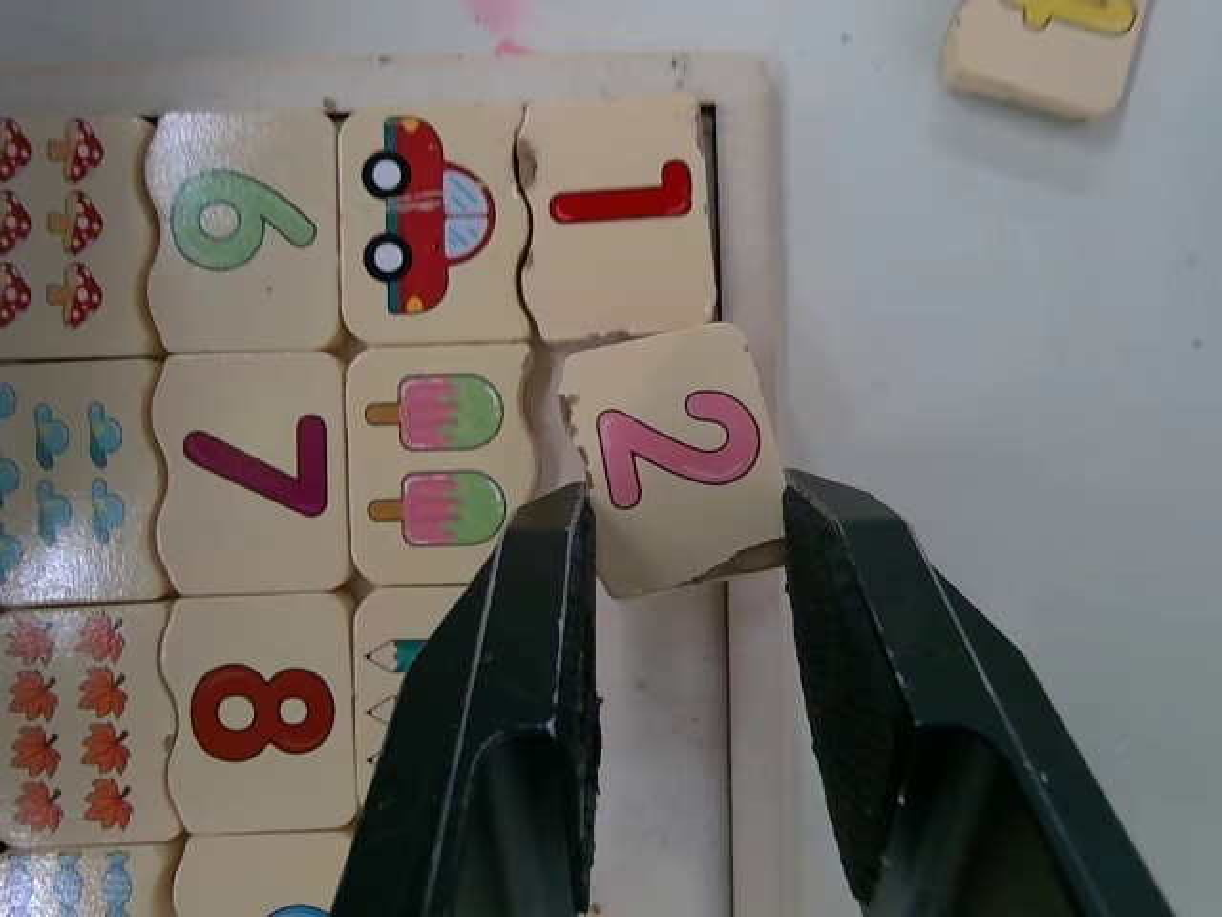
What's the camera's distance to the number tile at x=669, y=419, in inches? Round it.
Estimated at 4 in.
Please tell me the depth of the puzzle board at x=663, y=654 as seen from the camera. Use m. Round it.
0.11 m or so.
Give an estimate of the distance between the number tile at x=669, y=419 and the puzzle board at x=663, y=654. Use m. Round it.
Looks like 0.04 m.
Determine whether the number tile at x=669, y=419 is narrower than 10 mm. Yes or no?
No.
